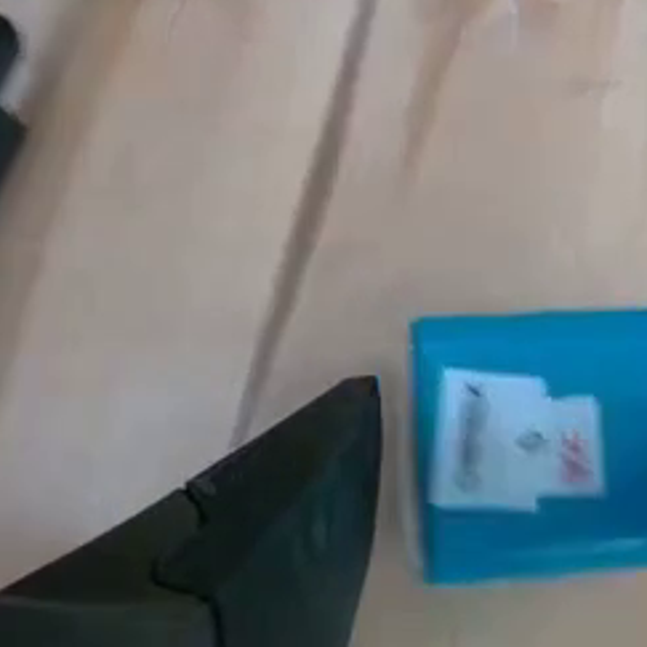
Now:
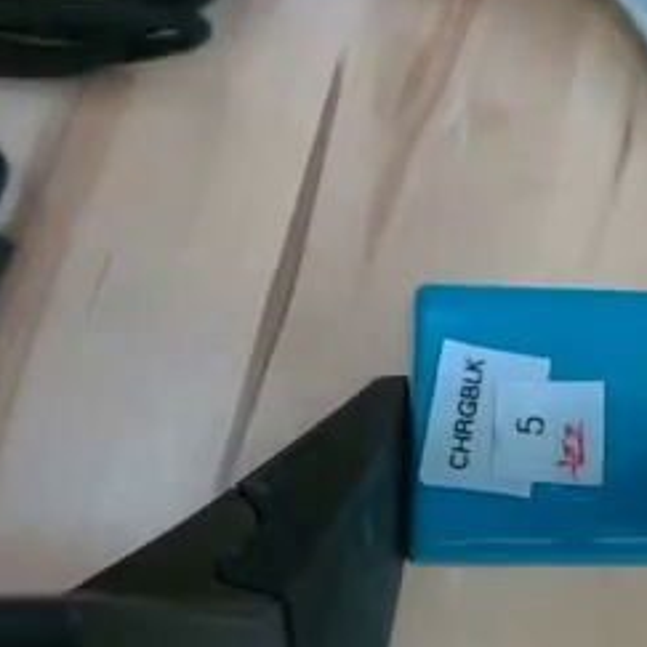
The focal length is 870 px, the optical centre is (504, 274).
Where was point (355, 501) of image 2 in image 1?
on the gripper
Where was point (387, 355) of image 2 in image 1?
[431, 260]
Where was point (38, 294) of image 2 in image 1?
[53, 185]
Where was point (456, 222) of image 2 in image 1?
[505, 121]
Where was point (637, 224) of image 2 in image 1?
out of view
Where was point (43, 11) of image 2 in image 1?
out of view
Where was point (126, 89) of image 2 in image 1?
out of view
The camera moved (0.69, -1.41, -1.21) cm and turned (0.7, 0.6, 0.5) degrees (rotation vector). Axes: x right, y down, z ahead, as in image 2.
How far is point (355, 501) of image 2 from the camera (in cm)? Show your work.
In image 1: it moves with the camera, so can't triangulate
Estimated depth ≈ 7.4 cm
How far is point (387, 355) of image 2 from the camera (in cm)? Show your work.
In image 1: (431, 260)
Lens distortion: small
Corrected for the turn = (431, 260) rotated by (-0.7, -0.6, -0.5) degrees = (422, 271)
Parallax in y = 271 − 355 = -84 px
Pixels from centre = 271 − 274 = -3 px
Depth = (focal length × move down − pixels from centre × move ahead) / parallax = (870 × (-1.41) − (-3) × (-1.21)) / (-84) = (-1226.7 − 3.63) / (-84) = -1230.33 / (-84) = 14.6 cm
